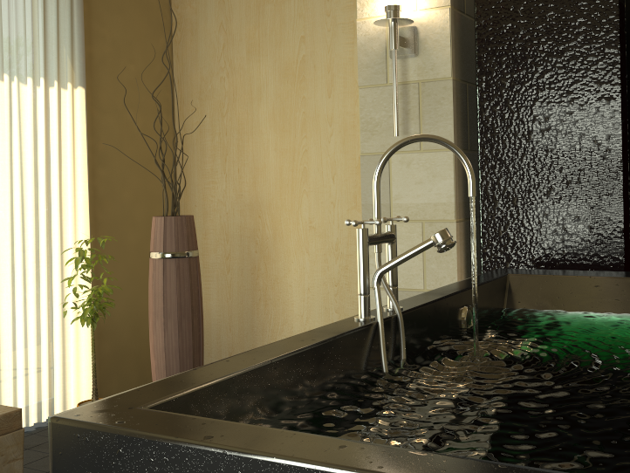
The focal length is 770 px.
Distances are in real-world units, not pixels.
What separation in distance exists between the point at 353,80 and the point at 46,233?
168 centimetres

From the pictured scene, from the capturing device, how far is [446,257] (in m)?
3.37

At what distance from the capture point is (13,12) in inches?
140

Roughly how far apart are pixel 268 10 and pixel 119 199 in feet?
4.26

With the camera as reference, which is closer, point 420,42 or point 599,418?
point 599,418

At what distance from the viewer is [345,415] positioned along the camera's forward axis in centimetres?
152

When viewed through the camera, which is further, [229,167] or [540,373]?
[229,167]

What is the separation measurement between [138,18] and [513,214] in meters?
2.38

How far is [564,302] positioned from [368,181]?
118 cm

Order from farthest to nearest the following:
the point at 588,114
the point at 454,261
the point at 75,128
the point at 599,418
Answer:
the point at 75,128 → the point at 454,261 → the point at 588,114 → the point at 599,418

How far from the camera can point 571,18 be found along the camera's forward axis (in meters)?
3.04

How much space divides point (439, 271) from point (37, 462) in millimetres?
1839

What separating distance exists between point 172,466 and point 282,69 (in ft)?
10.9

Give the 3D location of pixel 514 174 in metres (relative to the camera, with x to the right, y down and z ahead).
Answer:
(0.84, -0.26, 3.20)

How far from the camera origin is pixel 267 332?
4292 millimetres

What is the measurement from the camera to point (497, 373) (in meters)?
1.80

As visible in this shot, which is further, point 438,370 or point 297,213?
point 297,213

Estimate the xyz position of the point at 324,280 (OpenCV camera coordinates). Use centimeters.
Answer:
(5, 23, 408)

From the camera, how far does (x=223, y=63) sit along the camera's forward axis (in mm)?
4331

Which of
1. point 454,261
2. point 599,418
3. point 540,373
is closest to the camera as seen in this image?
point 599,418

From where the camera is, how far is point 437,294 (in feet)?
7.61

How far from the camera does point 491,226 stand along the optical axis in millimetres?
3271

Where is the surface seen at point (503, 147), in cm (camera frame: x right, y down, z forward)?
(79, -37, 322)
